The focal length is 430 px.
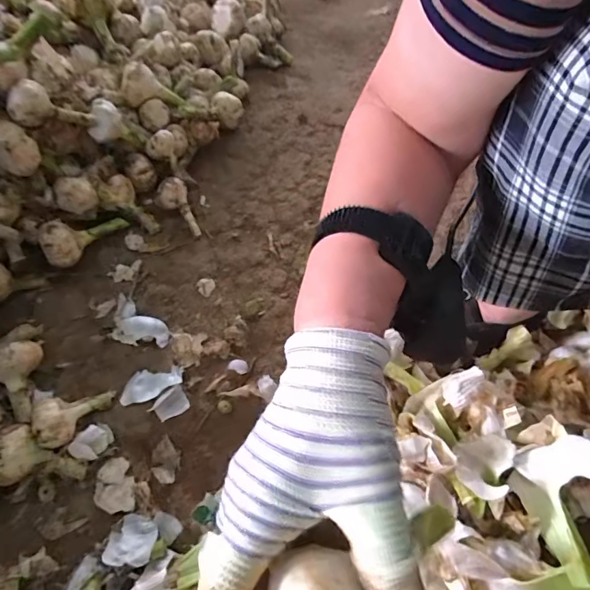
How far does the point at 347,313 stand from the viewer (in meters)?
0.202

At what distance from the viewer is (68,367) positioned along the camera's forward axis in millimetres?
494

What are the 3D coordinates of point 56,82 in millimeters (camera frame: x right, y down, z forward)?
(-291, -258, 519)

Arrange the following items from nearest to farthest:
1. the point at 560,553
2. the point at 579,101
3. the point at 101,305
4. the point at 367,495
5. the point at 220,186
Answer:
the point at 367,495 → the point at 579,101 → the point at 560,553 → the point at 101,305 → the point at 220,186

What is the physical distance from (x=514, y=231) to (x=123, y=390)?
0.422m

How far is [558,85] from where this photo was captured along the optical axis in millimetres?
195

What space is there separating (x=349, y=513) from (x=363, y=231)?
0.449 ft

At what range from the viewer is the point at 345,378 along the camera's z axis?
0.604 ft

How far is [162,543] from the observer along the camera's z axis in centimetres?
40.6

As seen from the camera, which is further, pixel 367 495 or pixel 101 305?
pixel 101 305

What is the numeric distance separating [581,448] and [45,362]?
551mm

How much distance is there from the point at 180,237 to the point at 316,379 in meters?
0.447

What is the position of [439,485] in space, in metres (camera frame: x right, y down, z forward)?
(0.125, 0.165, 0.368)

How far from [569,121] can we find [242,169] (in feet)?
1.695

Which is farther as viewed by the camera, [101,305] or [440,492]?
[101,305]

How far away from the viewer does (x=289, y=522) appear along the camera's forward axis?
17.3 centimetres

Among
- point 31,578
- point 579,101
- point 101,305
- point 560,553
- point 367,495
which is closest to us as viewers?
point 367,495

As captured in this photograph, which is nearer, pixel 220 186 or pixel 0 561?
pixel 0 561

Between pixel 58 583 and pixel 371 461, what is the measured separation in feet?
1.309

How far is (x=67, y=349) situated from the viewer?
19.85 inches

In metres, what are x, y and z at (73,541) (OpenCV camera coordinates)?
(-0.217, 0.242, 0.417)

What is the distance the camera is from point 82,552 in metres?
0.415

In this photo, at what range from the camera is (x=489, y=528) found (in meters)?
0.372
